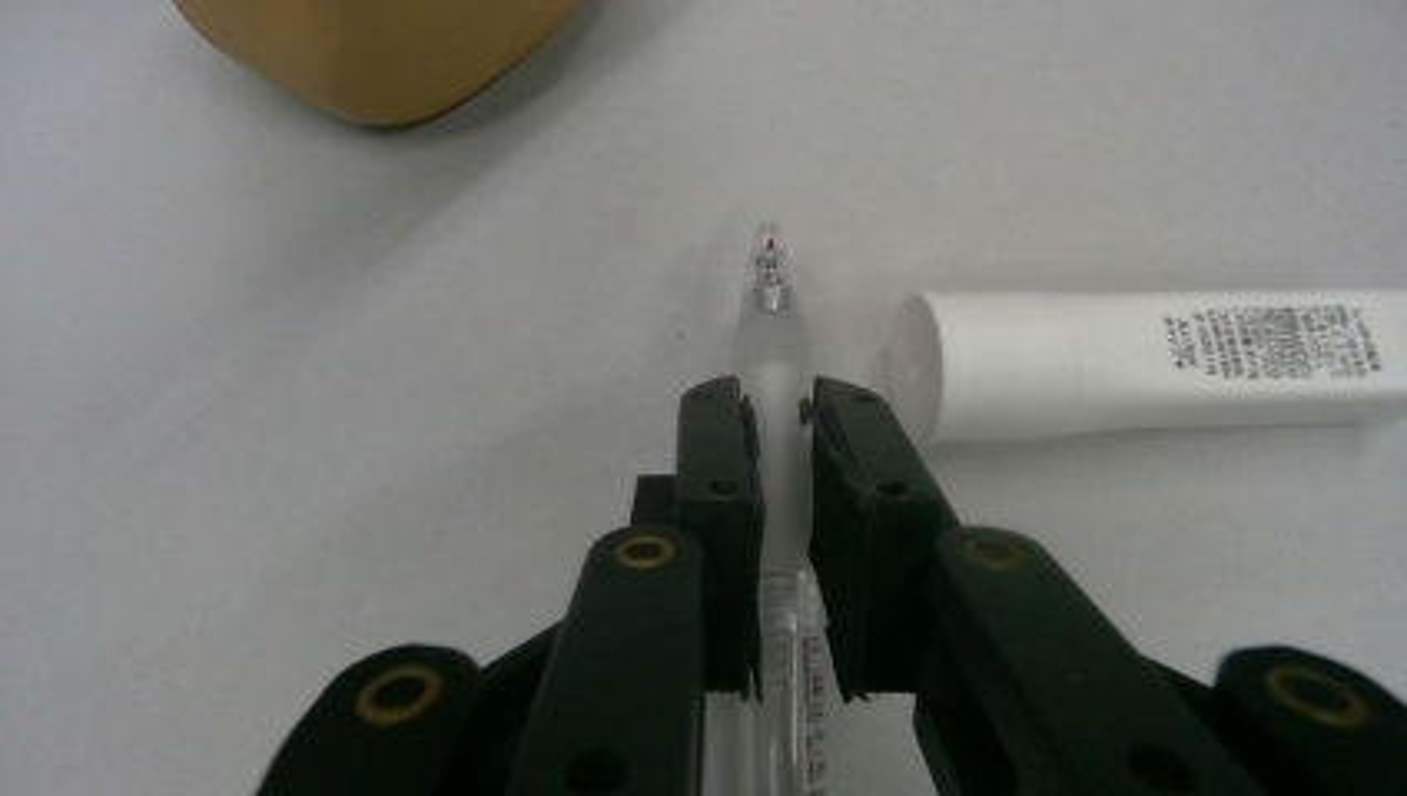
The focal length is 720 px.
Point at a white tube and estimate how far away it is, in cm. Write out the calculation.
Position in the image: (1017, 366)
Edges: (1148, 296), (1148, 426)
Apparent size = 426 - 296 = 130 px
Physical size ≈ 2.0 cm
Distance from the camera = focal length * physical size / apparent size = 720 * 2.0 / 130 = 11.1 cm
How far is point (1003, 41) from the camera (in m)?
0.152
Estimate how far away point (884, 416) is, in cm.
10.0
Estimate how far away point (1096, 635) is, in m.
0.059
